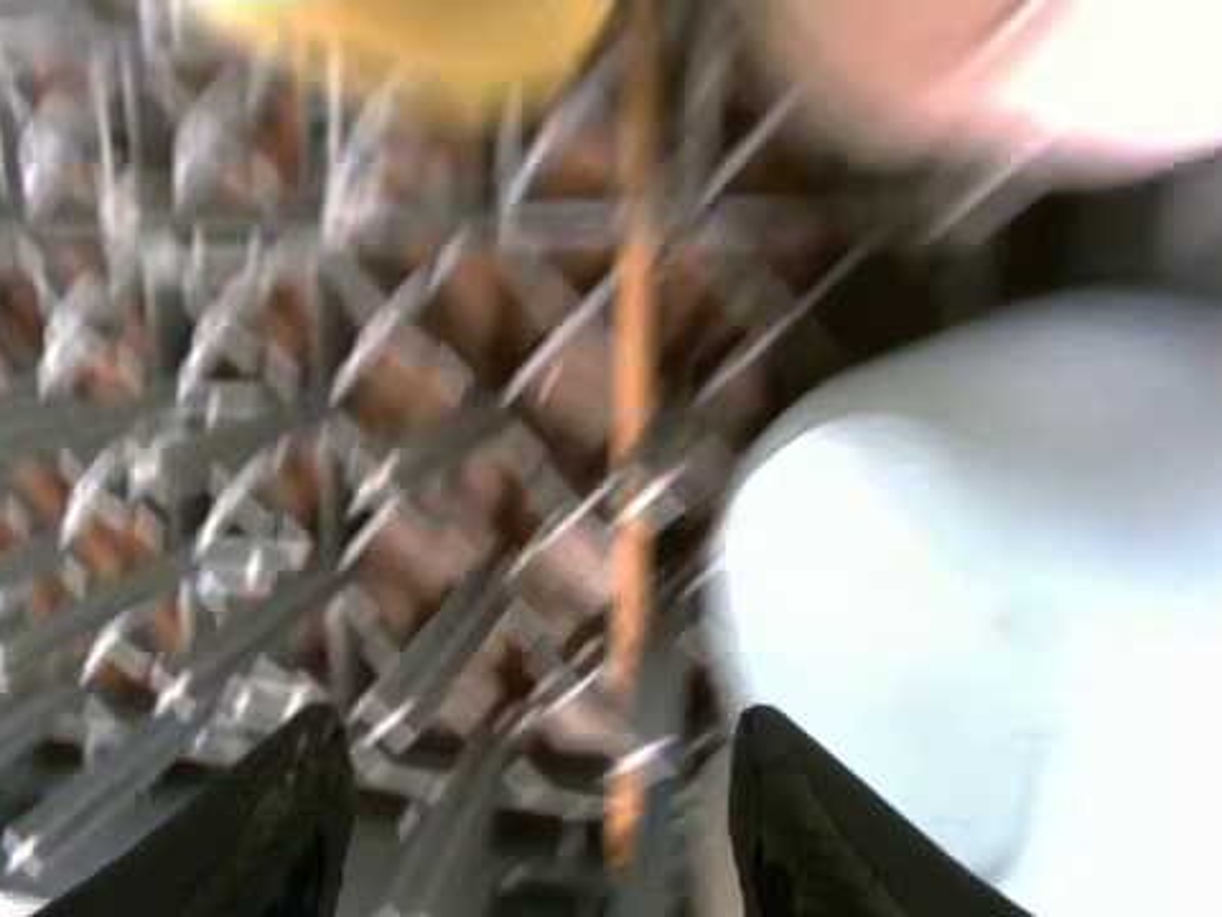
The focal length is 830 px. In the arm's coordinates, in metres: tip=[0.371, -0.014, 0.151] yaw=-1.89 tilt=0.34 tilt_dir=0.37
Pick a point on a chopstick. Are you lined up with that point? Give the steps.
Chopstick: at (632, 383)
Where the gripper would land: (636, 484)
Gap right in the image ≈ -0.002 m
Gap up in the image ≈ 0.029 m
Image right, in the arm's axes = (cos(yaw), sin(yaw)) = (cos(-1.89), sin(-1.89)) = (-0.314, -0.949)
Image up, in the arm's axes = (-sin(yaw), cos(yaw)) = (0.949, -0.314)
Move = gap right * image right + gap up * image up = -0.002 * (-0.314, -0.949) + 0.029 * (0.949, -0.314) = (0.028, -0.007) m
Target = tip + move = (0.371, -0.014) + (0.028, -0.007) = (0.399, -0.021) m
Length of the move = sqrt(0.028^2 + (-0.007)^2) = 0.029 m
Lined up (within 0.02 m)? 0.029 >= 0.02, so no
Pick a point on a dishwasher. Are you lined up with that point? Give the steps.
Dishwasher: at (11, 510)
Where the gripper would land: (636, 484)
Gap right in the image ≈ -0.221 m
Gap up in the image ≈ -0.025 m
Image right, in the arm's axes = (cos(yaw), sin(yaw)) = (cos(-1.89), sin(-1.89)) = (-0.314, -0.949)
Image up, in the arm's axes = (-sin(yaw), cos(yaw)) = (0.949, -0.314)
Move = gap right * image right + gap up * image up = -0.221 * (-0.314, -0.949) + (-0.025) * (0.949, -0.314) = (0.046, 0.218) m
Target = tip + move = (0.371, -0.014) + (0.046, 0.218) = (0.417, 0.204) m
Length of the move = sqrt(0.046^2 + 0.218^2) = 0.223 m
Lined up (within 0.02 m)? 0.223 >= 0.02, so no
